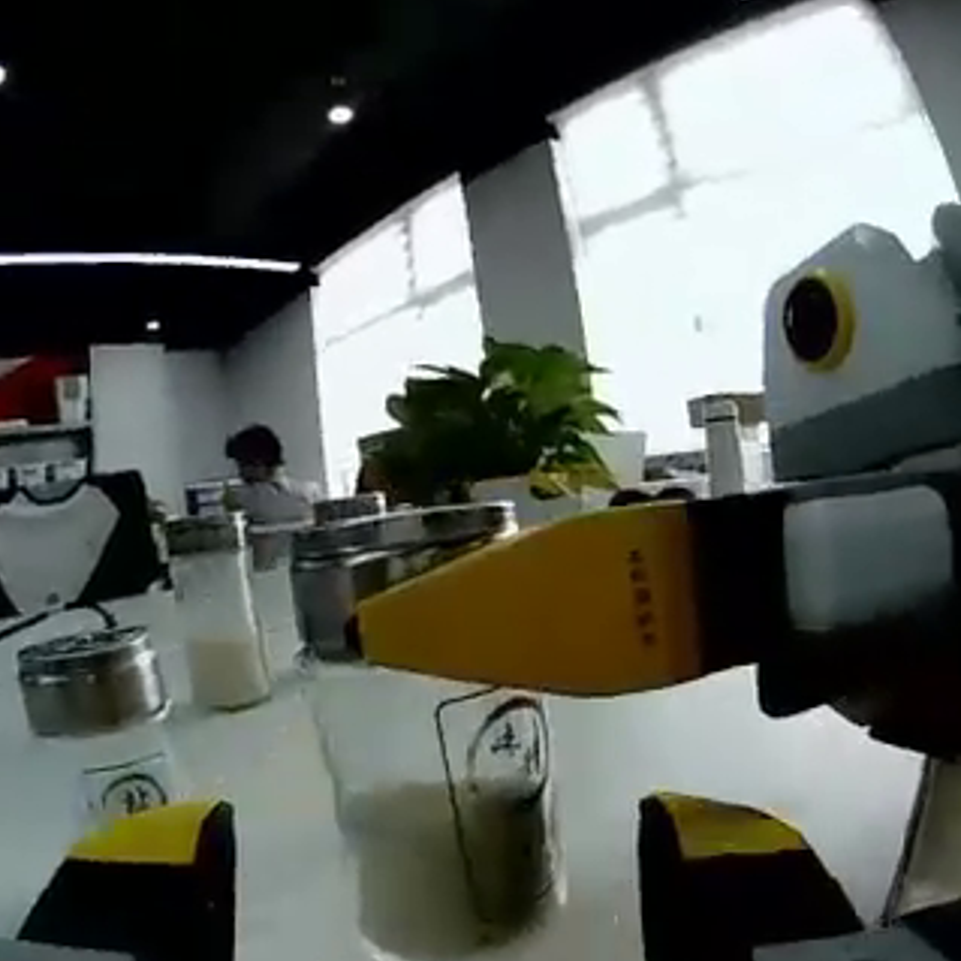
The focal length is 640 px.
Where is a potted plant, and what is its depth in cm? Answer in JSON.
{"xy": [519, 417], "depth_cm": 96.6}
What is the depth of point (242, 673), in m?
0.37
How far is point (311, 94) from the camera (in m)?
2.50
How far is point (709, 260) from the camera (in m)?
2.22
